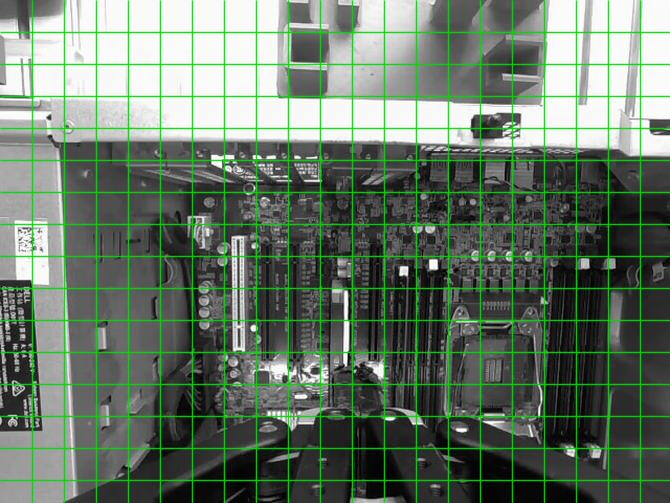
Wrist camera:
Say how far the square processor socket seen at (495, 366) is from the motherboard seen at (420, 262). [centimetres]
approx. 10.8 cm
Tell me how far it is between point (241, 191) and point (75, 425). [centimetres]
approx. 18.6 cm
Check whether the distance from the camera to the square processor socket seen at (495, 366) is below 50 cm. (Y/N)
Y
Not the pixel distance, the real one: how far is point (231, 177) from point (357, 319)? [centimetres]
approx. 14.0 cm
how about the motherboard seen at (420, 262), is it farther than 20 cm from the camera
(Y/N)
Y
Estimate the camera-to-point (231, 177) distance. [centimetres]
approx. 27.0 cm
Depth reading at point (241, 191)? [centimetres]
approx. 30.9 cm
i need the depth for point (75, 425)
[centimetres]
approx. 17.6 cm
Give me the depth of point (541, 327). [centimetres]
approx. 32.3 cm
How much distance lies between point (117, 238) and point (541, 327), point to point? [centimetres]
approx. 30.4 cm
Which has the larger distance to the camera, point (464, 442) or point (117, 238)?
point (117, 238)
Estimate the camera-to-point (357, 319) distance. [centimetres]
approx. 32.0 cm
